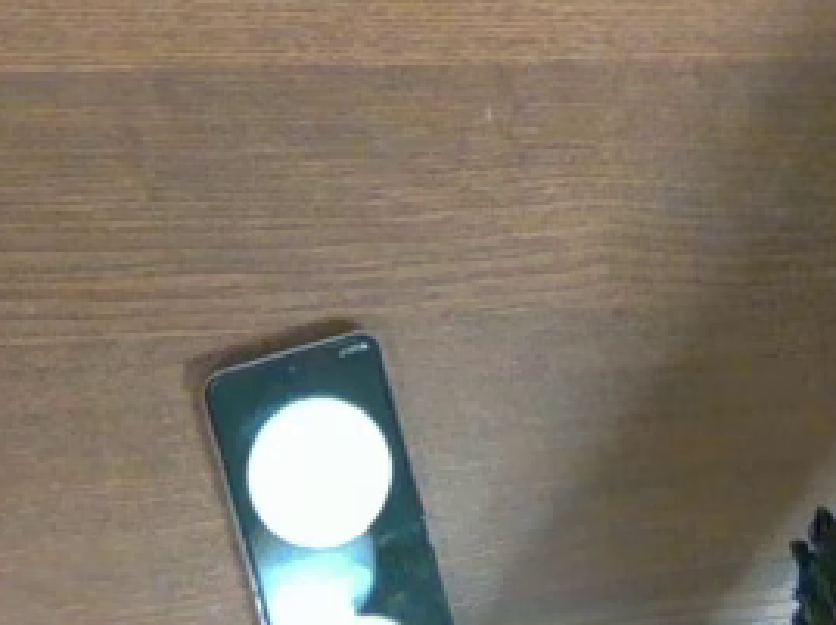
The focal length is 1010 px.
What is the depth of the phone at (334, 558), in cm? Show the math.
Real size ≈ 7.0 cm
Opposite edges: (252, 580), (426, 534)
Size in the image = √((426 - 252)² + (580 - 534)²) = 180 px
Depth = focal length · real size / size in the image = 1010 · 7.0 / 180 = 39.3 cm
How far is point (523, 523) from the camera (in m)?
0.412
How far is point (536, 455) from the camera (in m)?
0.417
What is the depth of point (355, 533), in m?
0.390
